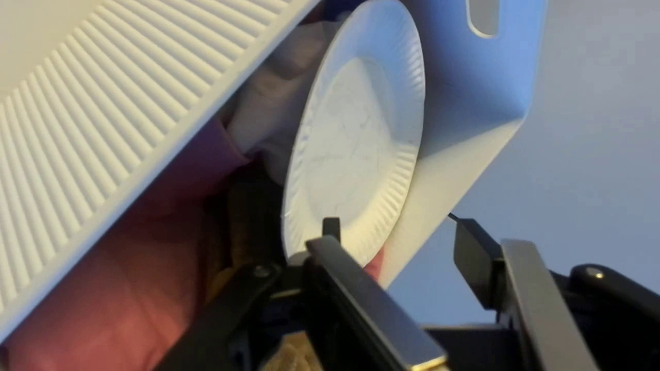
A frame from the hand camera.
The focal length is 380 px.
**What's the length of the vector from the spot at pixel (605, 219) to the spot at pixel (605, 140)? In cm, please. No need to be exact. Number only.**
10

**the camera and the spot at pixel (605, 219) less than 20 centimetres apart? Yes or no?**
No

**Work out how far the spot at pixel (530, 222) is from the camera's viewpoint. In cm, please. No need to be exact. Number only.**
50

